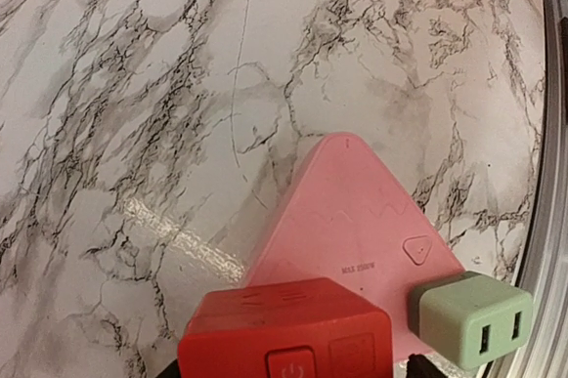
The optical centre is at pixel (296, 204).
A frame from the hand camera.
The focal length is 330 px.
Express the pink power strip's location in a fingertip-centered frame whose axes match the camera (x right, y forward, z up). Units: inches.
[0.8, 2.0, 1.7]
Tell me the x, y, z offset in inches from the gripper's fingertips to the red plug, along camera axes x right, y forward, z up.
[-0.1, -0.6, 0.6]
